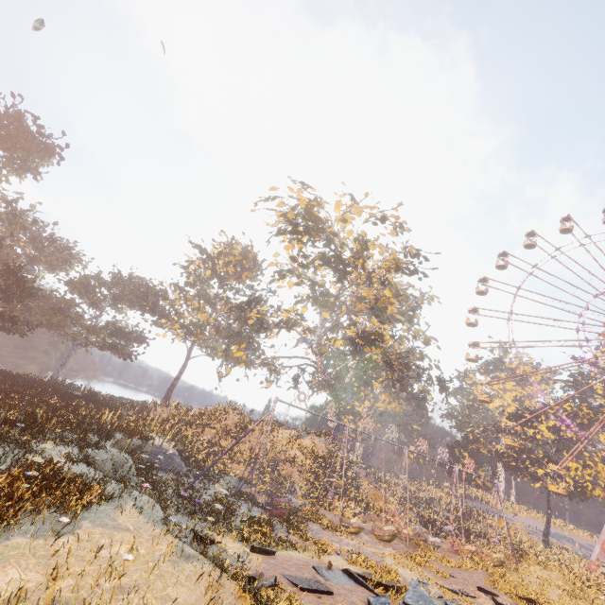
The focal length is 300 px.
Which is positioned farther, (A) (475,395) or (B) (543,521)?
(A) (475,395)

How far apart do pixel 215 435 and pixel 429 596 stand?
22756 mm

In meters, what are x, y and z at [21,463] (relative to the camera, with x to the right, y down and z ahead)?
(-7.79, 4.47, 8.38)

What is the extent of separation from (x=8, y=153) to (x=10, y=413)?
36185 millimetres

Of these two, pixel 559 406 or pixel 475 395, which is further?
pixel 475 395

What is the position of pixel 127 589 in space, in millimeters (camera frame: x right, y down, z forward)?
(-3383, 5535, 5836)

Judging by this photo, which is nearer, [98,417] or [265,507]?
[265,507]

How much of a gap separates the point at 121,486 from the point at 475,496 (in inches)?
3023

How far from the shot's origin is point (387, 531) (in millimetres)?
25312

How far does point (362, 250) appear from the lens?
2847cm

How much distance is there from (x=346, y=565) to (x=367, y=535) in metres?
9.77

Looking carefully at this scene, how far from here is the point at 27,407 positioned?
16.3 meters

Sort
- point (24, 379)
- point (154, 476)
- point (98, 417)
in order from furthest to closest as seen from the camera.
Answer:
point (24, 379)
point (98, 417)
point (154, 476)

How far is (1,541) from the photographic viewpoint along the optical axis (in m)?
5.80

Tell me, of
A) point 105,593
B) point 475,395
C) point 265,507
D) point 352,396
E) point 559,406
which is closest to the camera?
point 105,593

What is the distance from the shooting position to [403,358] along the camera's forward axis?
33.8 meters

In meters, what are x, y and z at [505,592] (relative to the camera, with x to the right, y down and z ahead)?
(11.92, 17.03, 17.78)

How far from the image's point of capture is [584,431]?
43.5 meters

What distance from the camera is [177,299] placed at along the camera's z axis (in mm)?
46594

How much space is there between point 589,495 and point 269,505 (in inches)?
1817

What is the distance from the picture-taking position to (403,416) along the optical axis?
6556cm

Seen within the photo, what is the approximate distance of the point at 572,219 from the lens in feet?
151

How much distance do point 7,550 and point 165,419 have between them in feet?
87.6
